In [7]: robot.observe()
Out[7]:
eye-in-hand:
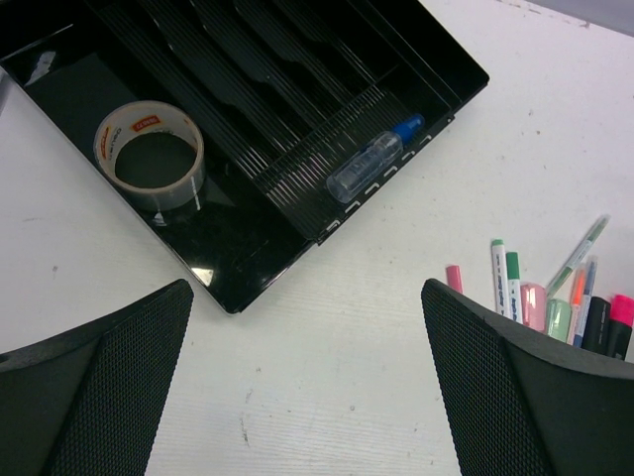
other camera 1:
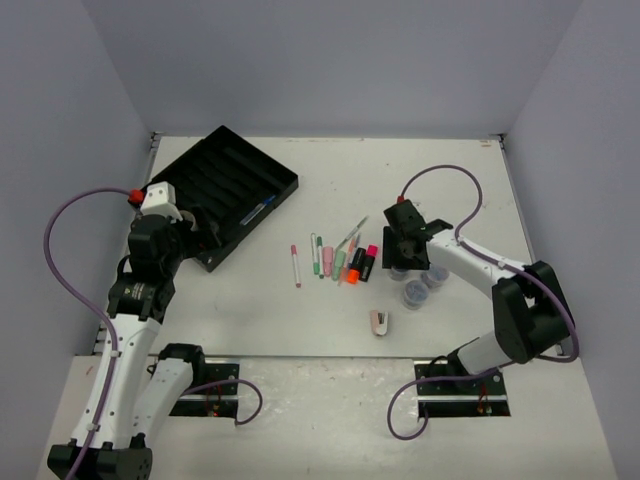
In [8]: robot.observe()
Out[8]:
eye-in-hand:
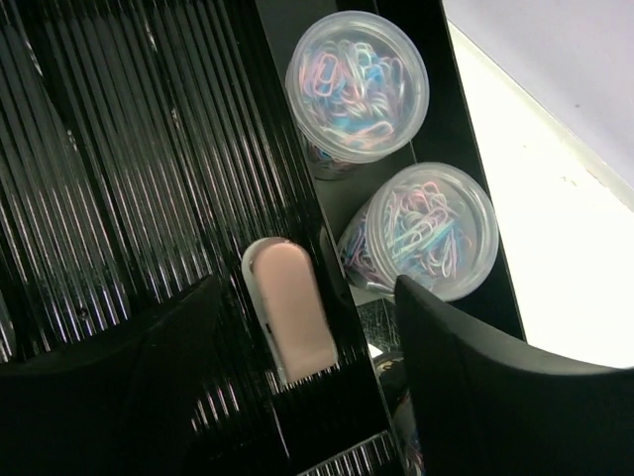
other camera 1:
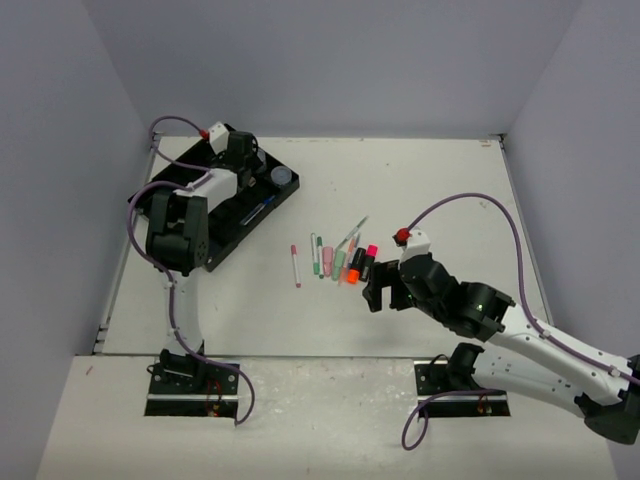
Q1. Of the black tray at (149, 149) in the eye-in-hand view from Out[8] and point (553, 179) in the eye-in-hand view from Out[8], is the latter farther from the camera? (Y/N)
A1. Y

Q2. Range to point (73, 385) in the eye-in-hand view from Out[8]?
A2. 63 millimeters

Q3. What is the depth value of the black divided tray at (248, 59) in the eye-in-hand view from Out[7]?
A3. 399 millimeters

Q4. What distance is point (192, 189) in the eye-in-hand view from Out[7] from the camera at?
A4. 346 millimeters

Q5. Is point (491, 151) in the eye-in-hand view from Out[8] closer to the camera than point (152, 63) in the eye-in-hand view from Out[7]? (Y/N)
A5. Y

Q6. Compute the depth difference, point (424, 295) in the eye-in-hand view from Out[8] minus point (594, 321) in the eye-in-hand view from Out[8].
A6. -127 millimeters

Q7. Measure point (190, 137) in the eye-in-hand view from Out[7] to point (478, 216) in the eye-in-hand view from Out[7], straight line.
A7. 313 millimeters

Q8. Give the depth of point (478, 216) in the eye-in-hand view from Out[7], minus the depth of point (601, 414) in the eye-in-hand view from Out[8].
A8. 383 millimeters

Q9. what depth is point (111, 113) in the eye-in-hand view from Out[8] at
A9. 172 millimeters

